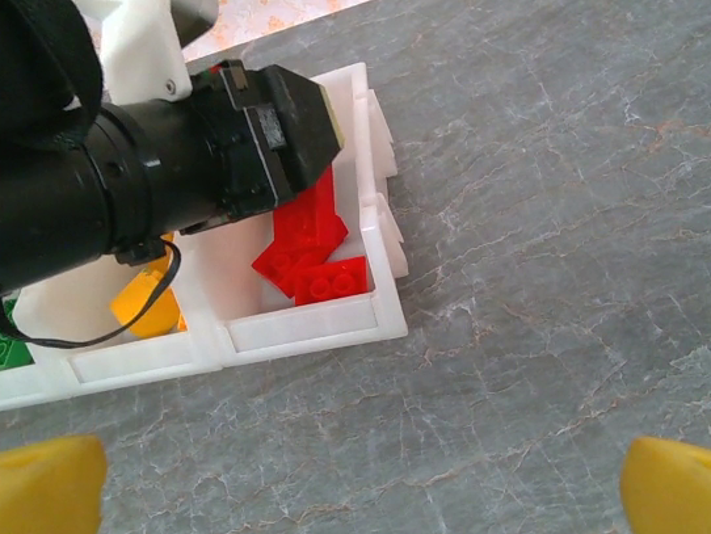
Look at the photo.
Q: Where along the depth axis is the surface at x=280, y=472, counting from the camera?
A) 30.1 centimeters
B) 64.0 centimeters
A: A
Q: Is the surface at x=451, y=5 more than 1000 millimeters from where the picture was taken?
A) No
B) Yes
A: A
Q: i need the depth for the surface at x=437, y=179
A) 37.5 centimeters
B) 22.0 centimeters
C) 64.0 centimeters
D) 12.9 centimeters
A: A
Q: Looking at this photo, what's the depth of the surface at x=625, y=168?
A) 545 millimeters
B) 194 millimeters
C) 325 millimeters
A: C
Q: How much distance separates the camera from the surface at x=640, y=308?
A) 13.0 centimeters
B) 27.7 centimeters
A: B
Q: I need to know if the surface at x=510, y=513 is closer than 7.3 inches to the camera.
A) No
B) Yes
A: A
